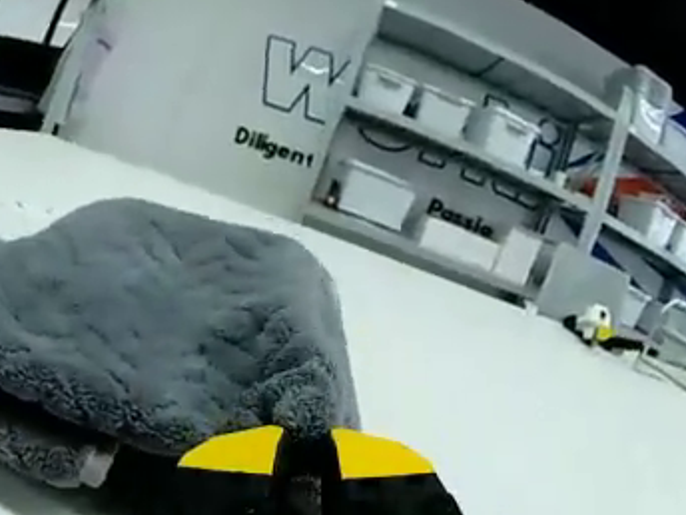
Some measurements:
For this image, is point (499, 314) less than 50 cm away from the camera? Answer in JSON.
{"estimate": false}
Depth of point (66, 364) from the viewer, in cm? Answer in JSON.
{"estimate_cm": 10.5}
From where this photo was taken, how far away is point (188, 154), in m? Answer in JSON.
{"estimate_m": 2.485}
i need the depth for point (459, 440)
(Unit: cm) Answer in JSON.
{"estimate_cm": 26.0}
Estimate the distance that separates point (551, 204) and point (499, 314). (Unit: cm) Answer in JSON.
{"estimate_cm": 210.9}
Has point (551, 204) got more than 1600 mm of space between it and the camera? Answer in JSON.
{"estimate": true}
